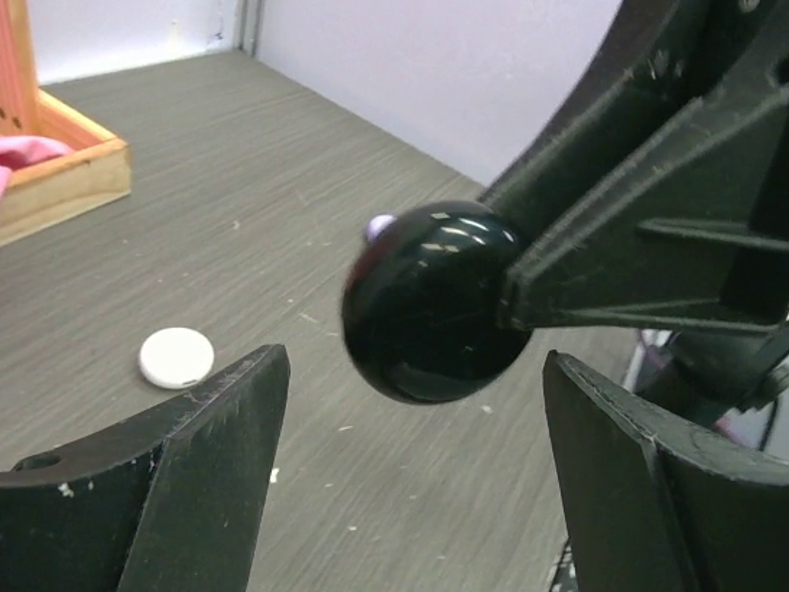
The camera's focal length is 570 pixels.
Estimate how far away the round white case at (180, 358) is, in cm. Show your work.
True size ≈ 5.0 cm
Edge pixels: (138, 358), (214, 358)
Apparent size = 214 − 138 = 76 px
Depth = focal length × true size ÷ apparent size = 570 × 5.0 ÷ 76 = 37.5 cm
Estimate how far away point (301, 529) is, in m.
0.353
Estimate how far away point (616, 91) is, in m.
0.148
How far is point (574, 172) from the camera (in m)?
0.149
